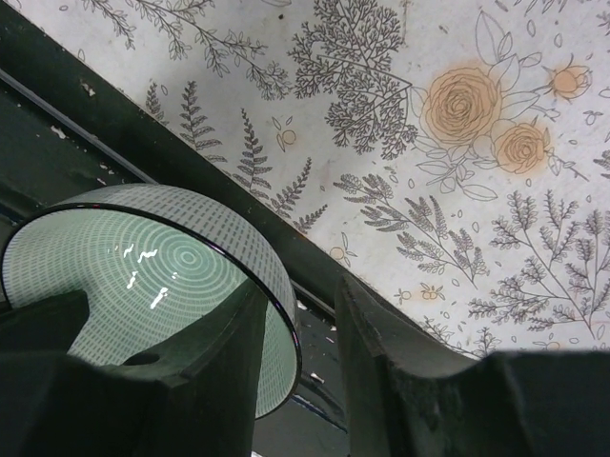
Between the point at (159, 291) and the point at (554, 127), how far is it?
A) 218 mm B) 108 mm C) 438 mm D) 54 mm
A
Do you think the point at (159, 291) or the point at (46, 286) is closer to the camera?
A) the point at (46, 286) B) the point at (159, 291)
A
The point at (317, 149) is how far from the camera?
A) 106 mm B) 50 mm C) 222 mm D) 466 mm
C
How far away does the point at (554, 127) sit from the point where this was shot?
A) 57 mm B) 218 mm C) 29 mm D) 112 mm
B
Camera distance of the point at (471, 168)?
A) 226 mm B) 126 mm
A
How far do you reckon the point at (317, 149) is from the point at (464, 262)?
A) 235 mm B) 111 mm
B
